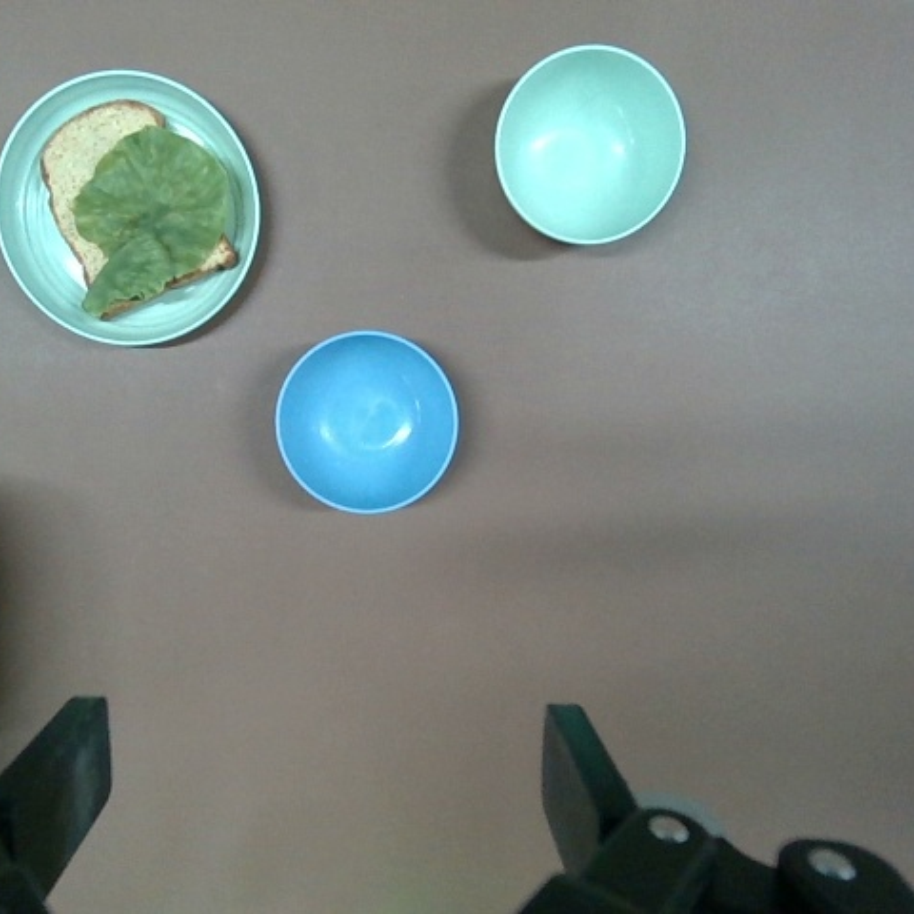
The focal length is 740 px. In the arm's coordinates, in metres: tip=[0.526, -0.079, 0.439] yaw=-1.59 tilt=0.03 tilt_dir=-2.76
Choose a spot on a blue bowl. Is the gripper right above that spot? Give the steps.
Blue bowl: pixel (364, 414)
Going straight down, the gripper lands at: (355, 485)
Gap right in the image: about 0.009 m
Gap up in the image: about 0.055 m
Image right, in the arm's axes = (cos(yaw), sin(yaw)) = (cos(-1.59), sin(-1.59)) = (-0.019, -1.000)
Image up, in the arm's axes = (-sin(yaw), cos(yaw)) = (1.000, -0.019)
Move = gap right * image right + gap up * image up = 0.009 * (-0.019, -1.000) + 0.055 * (1.000, -0.019) = (0.055, -0.010) m
Goal = tip + move = (0.526, -0.079) + (0.055, -0.010) = (0.581, -0.089) m
Distance to move = sqrt(0.055^2 + (-0.010)^2) = 0.056 m
Lined up (within 0.02 m)? 0.056 >= 0.02, so no
